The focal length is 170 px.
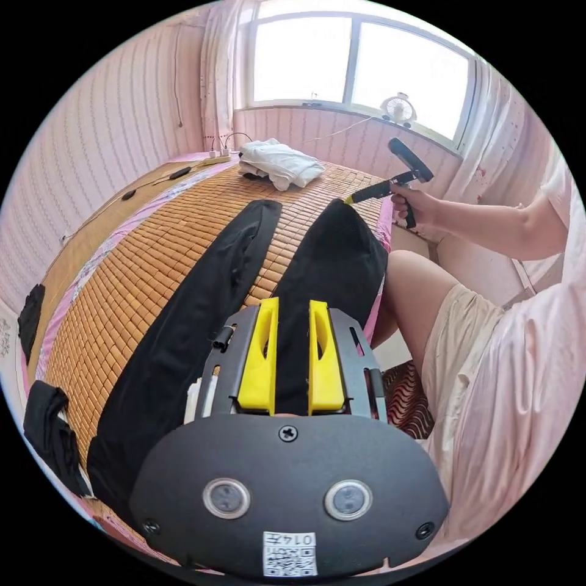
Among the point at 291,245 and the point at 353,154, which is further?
the point at 353,154

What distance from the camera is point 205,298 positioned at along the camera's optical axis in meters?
0.347

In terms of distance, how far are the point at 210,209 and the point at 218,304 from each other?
0.426m

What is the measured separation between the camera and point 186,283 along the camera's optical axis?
36.8 centimetres

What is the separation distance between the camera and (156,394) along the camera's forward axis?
23.4 cm

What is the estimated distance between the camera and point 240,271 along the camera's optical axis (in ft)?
1.252

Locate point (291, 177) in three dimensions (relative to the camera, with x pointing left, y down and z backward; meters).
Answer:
(0.011, -0.473, -0.570)

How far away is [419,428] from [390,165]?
1.722 meters

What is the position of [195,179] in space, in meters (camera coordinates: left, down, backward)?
(0.559, -0.673, -0.726)

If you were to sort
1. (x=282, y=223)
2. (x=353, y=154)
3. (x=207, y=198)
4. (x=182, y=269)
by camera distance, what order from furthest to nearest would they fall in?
(x=353, y=154)
(x=207, y=198)
(x=282, y=223)
(x=182, y=269)

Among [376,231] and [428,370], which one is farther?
[376,231]

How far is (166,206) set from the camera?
1.884ft

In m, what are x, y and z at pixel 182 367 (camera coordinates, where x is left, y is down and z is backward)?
(0.214, 0.131, -0.271)

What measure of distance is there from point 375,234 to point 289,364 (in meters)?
0.475

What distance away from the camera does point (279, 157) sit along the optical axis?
0.569 metres

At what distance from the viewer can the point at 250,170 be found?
622mm

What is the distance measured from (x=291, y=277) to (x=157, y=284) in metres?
0.358

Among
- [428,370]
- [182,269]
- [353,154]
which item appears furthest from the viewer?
[353,154]

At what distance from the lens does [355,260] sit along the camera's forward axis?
39.7 cm

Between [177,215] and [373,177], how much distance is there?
3.455 ft

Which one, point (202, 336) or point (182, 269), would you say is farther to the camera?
point (182, 269)

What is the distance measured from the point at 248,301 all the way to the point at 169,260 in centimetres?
29.2

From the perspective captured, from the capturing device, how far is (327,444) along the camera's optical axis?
1.67 inches
